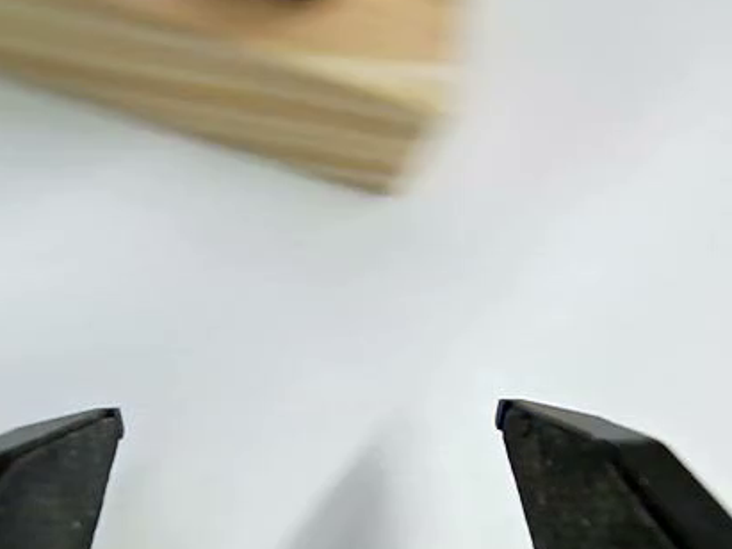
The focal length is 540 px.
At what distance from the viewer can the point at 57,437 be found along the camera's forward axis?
0.075 m

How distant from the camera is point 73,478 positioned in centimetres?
7.7

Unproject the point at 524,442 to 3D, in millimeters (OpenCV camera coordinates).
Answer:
(27, 29, 91)

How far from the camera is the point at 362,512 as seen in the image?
0.386 feet

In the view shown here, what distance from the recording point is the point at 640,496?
0.202ft

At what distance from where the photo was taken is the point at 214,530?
0.107 metres

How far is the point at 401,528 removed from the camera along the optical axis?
0.387 feet

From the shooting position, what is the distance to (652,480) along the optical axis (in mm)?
63

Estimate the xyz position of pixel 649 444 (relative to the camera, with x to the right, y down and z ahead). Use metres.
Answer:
(0.036, 0.022, 0.069)

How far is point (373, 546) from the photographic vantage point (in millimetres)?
115

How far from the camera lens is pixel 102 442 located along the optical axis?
8.7 centimetres

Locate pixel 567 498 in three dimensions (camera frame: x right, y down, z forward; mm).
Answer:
(29, 32, 77)
